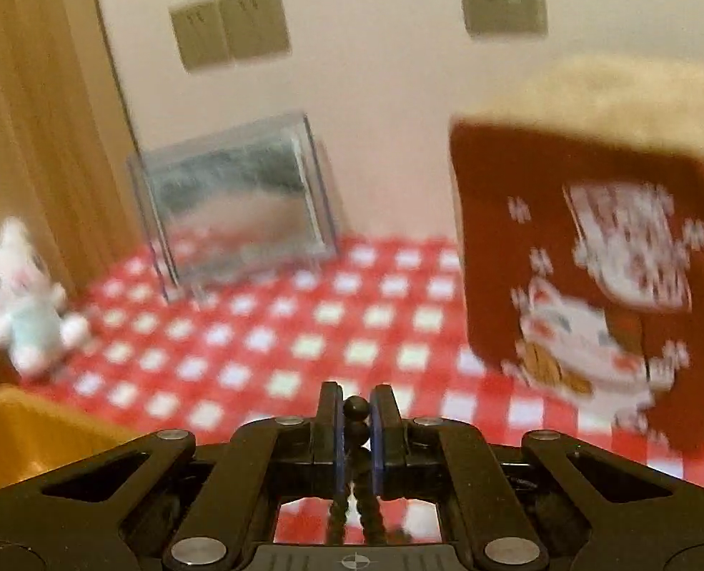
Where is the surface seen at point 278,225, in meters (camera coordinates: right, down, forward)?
(-0.084, -0.069, 0.607)

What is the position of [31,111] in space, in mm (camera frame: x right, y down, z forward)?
(-413, -220, 570)

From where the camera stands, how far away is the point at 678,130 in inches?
9.44

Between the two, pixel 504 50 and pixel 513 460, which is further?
pixel 504 50

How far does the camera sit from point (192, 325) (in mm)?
577

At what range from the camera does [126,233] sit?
75.4 cm

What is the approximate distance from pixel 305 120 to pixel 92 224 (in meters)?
0.346

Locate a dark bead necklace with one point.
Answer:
[362, 494]

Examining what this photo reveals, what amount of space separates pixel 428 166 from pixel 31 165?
0.499 m

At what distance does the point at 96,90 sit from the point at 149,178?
22.4cm

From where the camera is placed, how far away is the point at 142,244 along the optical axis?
2.537ft

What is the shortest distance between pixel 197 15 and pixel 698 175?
1.943ft

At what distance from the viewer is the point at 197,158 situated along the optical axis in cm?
57.5

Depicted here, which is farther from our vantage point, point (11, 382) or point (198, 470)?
point (11, 382)

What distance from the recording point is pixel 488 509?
0.216 feet

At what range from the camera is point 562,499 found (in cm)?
6.9

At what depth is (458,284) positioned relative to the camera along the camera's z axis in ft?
1.811

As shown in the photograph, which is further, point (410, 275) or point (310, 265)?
point (310, 265)
